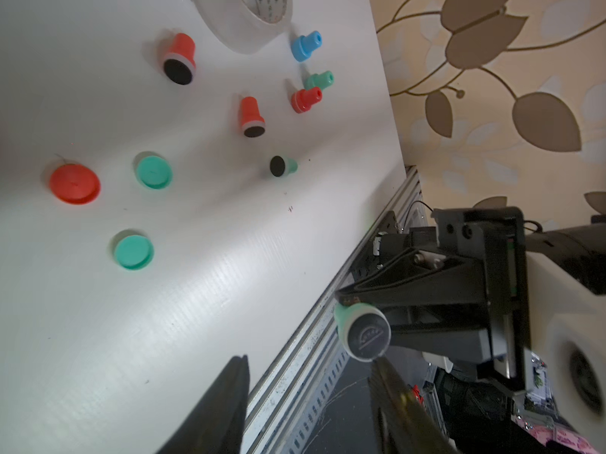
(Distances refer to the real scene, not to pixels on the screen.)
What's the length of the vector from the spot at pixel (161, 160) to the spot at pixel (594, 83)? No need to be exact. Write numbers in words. seventy-one centimetres
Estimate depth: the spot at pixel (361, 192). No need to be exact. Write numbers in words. forty-eight centimetres
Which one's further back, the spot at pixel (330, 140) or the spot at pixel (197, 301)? the spot at pixel (330, 140)
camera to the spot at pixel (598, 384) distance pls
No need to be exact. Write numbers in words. eight centimetres
